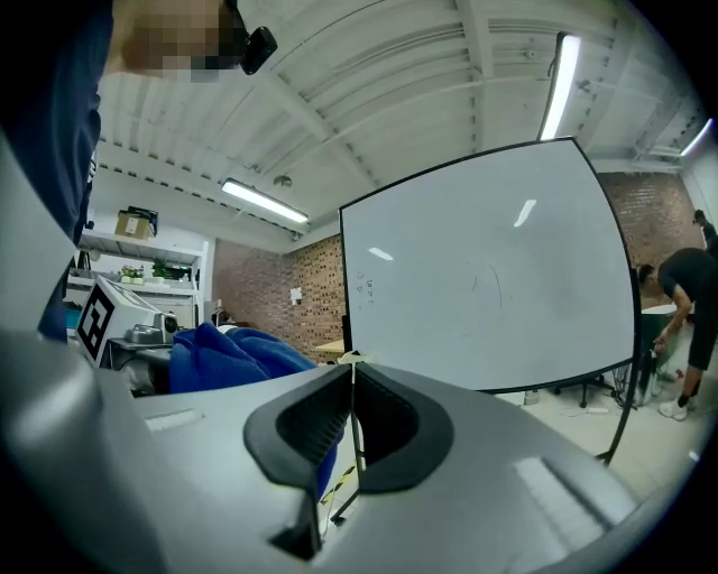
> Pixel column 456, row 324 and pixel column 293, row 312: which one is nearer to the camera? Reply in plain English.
Measured from the camera, the closer of pixel column 456, row 324 and pixel column 293, row 312 is pixel column 456, row 324.
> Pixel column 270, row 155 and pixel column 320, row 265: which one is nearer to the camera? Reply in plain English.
Measured from the camera, the closer of pixel column 270, row 155 and pixel column 320, row 265 is pixel column 270, row 155.
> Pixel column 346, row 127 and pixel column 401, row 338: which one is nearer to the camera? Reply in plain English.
Measured from the camera, the closer of pixel column 346, row 127 and pixel column 401, row 338 is pixel column 401, row 338.
